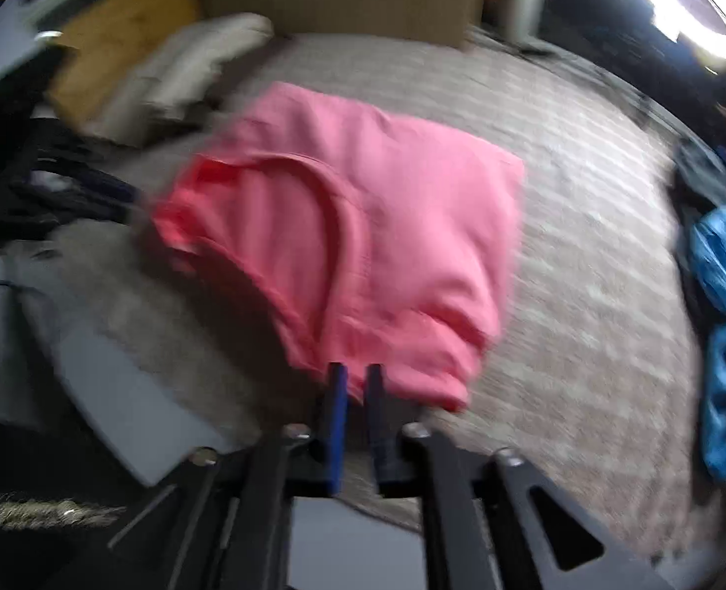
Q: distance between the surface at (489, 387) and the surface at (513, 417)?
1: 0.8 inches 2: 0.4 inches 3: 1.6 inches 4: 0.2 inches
1
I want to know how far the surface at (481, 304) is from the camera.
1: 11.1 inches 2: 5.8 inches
2
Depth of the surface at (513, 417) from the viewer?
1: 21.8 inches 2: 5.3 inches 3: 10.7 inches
2
